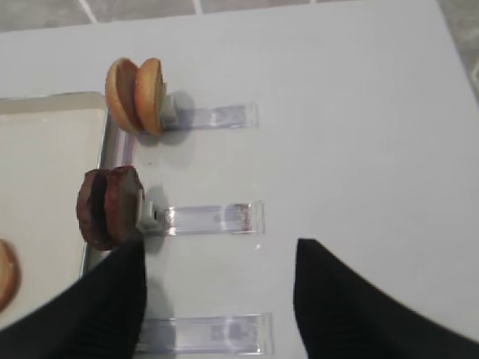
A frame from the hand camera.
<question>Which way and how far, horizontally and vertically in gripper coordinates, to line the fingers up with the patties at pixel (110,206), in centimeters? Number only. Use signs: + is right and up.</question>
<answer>[-10.7, -9.8]</answer>
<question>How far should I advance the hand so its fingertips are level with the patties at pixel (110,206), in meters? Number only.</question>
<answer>0.253</answer>
